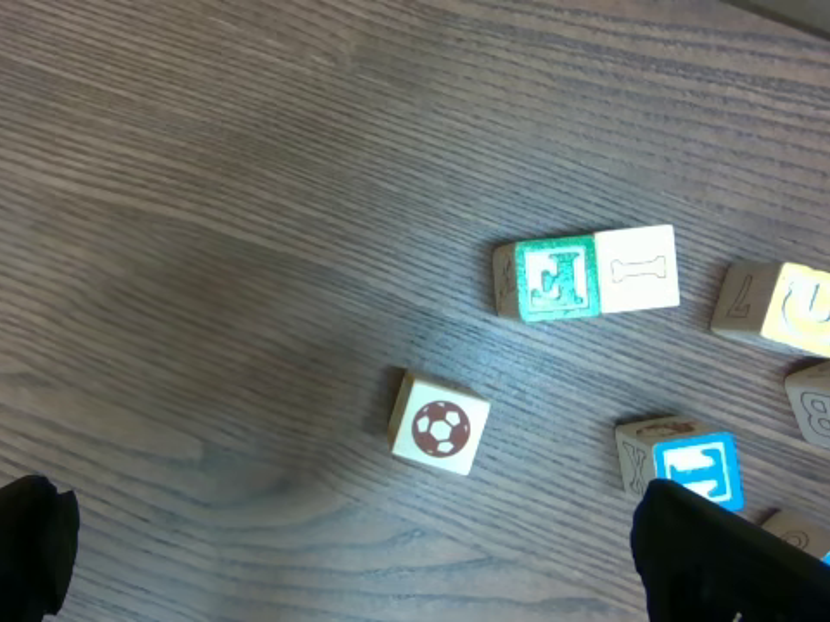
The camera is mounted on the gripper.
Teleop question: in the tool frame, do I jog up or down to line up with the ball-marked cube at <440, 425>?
It's down.
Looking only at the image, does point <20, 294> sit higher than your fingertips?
Yes.
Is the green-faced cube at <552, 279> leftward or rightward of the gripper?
I'd say right.
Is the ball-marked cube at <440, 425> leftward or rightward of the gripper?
I'd say right.
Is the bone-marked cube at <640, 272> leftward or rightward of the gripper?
I'd say right.
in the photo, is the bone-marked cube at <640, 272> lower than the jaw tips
No.
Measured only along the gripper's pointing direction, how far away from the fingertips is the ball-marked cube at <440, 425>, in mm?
100 millimetres.
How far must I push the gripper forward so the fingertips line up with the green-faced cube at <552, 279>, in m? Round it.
0.12 metres from the fingertips.
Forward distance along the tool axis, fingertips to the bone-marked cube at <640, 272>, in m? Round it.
Roughly 0.12 metres.
